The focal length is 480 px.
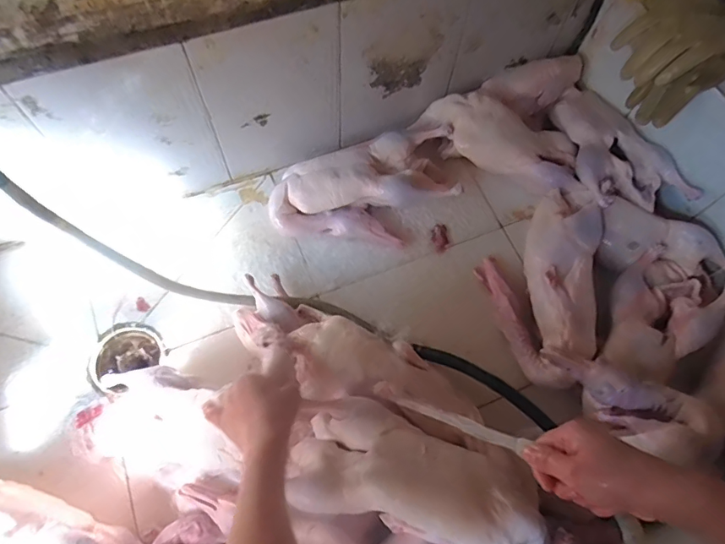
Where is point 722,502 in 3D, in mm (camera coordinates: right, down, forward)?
(246, 157, 329)

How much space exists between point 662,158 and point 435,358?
1.587ft

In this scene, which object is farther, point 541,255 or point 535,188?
point 535,188

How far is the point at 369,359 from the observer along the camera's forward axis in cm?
58.2

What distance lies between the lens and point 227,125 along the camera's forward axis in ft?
2.327

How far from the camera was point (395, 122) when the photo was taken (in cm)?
84.2

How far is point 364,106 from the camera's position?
78.8cm

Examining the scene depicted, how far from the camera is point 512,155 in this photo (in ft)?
2.542

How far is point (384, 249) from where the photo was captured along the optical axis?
2.619ft

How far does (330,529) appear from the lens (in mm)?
518

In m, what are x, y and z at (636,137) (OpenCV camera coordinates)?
(0.442, -0.217, 0.778)

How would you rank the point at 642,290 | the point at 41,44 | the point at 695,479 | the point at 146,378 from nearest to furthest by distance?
the point at 695,479, the point at 41,44, the point at 146,378, the point at 642,290

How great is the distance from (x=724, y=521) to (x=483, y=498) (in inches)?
7.71

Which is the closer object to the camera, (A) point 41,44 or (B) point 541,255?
(A) point 41,44

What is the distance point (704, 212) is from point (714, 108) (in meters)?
0.156

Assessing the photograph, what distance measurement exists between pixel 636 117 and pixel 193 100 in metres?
0.669

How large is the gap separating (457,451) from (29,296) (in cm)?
67.4

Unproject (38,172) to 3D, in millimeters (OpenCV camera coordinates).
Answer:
(-483, -148, 720)

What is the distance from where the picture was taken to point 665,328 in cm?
67.3

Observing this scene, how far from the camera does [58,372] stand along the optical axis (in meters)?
0.709

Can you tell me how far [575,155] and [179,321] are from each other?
2.252 ft

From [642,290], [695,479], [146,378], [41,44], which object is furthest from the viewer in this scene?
[642,290]
